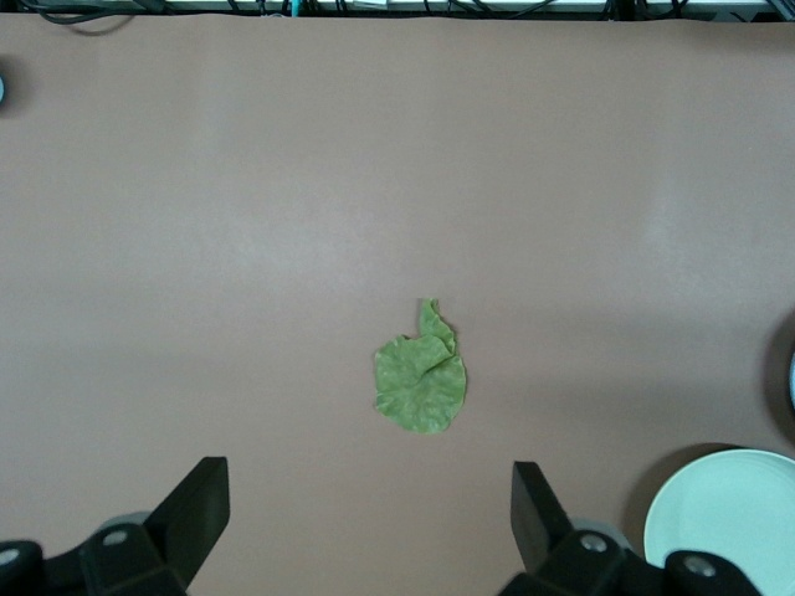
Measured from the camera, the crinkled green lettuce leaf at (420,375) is 53.5 centimeters away.
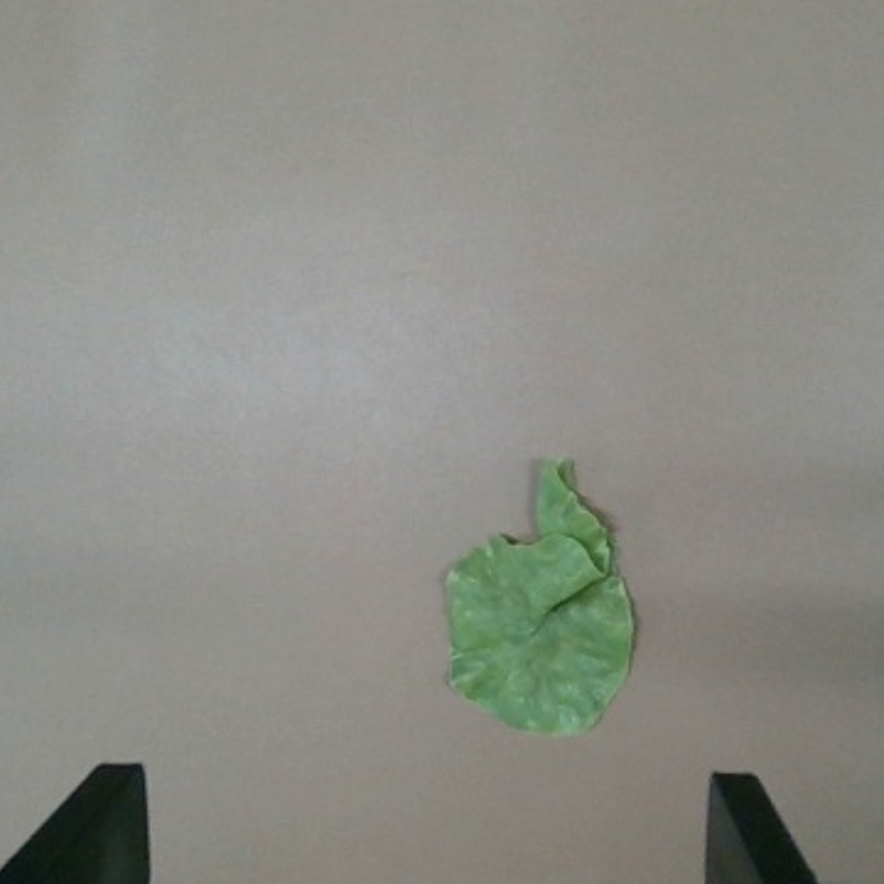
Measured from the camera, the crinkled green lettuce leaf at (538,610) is 51.6 centimeters away.
